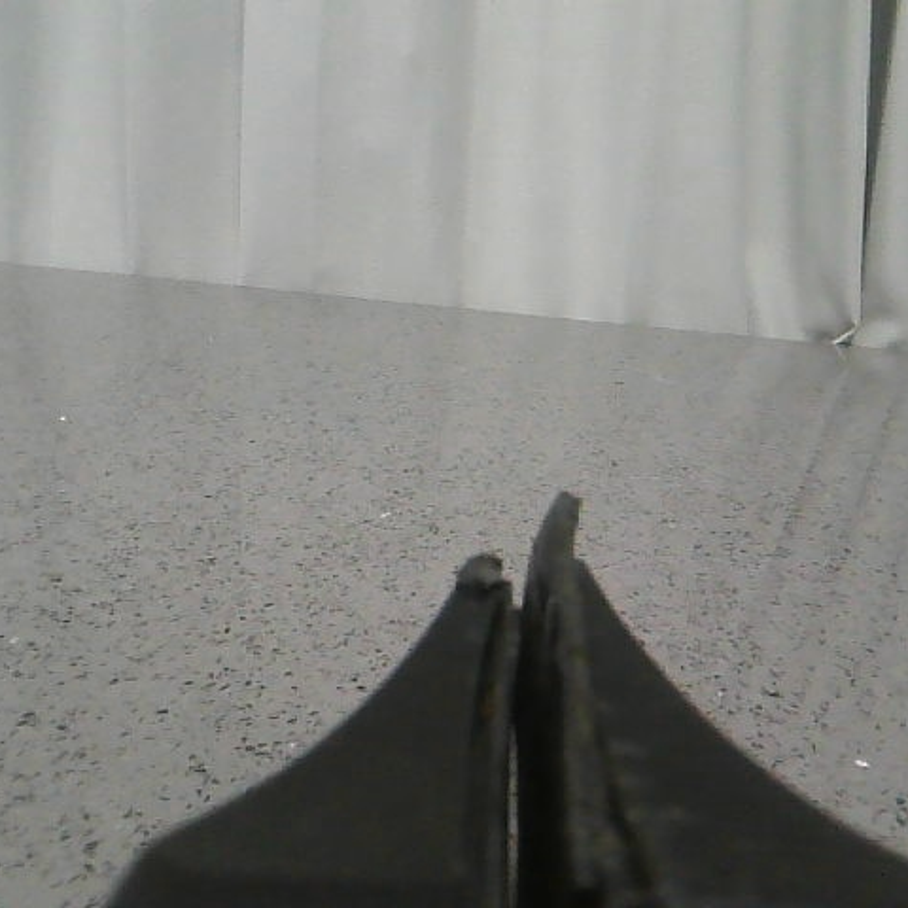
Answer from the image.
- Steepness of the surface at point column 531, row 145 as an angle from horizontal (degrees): 88
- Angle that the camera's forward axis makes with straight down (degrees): 69
